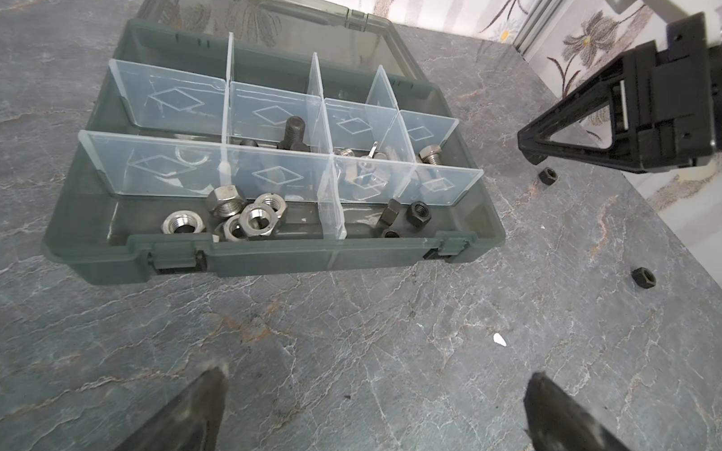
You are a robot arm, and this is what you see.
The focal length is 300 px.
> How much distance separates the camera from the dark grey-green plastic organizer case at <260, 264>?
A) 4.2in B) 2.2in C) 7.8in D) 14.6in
C) 7.8in
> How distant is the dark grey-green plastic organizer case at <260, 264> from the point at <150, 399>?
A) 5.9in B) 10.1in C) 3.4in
C) 3.4in
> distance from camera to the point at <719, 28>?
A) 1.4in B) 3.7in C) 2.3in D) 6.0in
D) 6.0in
